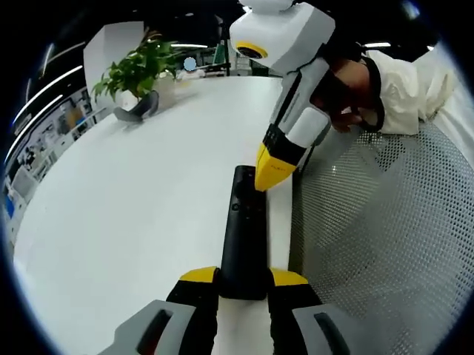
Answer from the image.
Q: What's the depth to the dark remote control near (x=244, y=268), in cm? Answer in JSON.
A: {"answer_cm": 10.9}
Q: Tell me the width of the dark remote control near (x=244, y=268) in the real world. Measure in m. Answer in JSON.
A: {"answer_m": 0.036}
